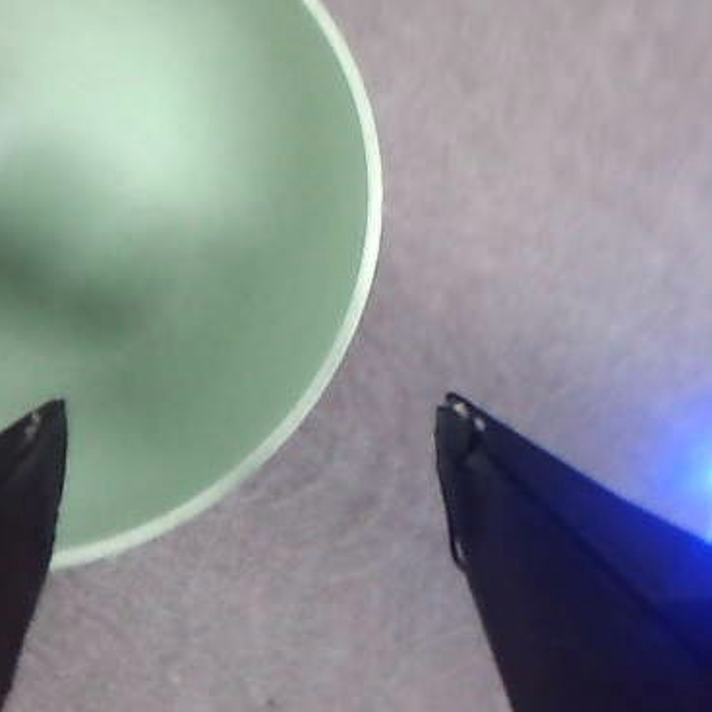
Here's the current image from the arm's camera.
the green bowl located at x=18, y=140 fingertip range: 0.17 m.
